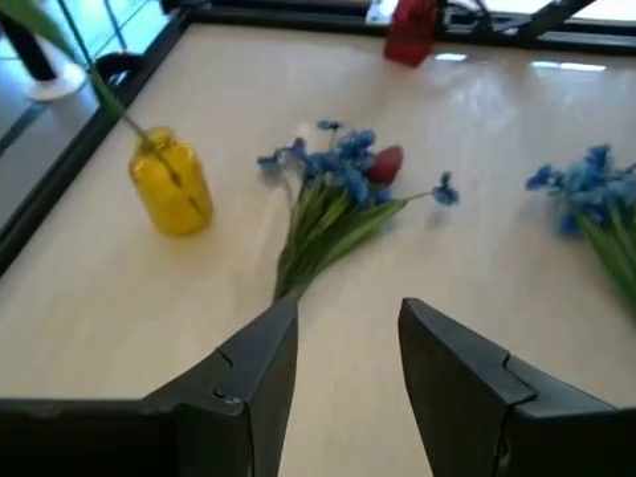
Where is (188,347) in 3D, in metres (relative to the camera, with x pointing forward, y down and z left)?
(0.347, 0.089, 0.106)

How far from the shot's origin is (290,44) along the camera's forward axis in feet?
2.056

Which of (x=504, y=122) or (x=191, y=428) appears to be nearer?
(x=191, y=428)

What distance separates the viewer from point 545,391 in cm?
6.2

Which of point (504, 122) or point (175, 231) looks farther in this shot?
point (504, 122)

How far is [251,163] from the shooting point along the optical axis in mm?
477

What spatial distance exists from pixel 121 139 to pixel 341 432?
0.411 meters

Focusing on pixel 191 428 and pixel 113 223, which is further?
pixel 113 223

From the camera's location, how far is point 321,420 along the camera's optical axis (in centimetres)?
31.2

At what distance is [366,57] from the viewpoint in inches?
23.65

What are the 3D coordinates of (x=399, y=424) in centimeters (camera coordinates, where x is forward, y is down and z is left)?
(31.0, 13.5, -5.9)

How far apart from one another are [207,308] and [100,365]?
95 mm

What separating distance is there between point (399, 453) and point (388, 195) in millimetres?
226

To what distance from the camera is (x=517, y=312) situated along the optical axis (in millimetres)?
362

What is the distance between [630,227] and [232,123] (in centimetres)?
42.3

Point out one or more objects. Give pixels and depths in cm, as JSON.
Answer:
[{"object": "dark red bud", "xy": [384, 164], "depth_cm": 42.8}]

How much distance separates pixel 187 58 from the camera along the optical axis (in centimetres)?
61.0

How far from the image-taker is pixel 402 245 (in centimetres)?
40.7
